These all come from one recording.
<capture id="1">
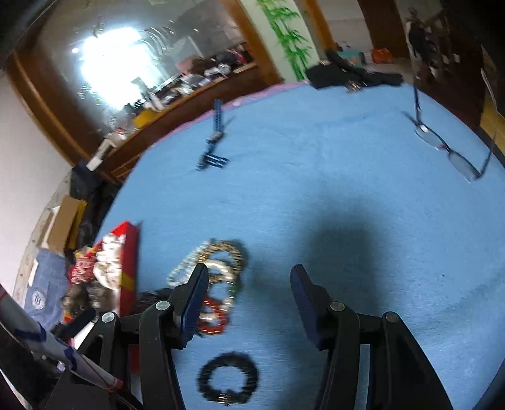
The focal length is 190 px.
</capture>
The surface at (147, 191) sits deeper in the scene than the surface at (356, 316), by 354 mm.
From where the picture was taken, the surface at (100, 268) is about 229 mm away.
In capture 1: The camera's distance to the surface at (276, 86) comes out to 507 mm.
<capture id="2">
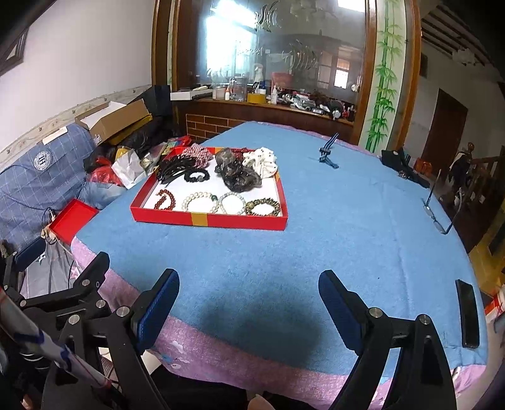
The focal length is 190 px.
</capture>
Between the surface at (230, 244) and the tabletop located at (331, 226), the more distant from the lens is the tabletop located at (331, 226).
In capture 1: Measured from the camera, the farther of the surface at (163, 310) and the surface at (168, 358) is the surface at (163, 310).
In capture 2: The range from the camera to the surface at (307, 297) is 218 mm.
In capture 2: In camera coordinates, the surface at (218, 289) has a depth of 219 mm.
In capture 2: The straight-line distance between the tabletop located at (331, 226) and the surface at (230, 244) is 183 mm.
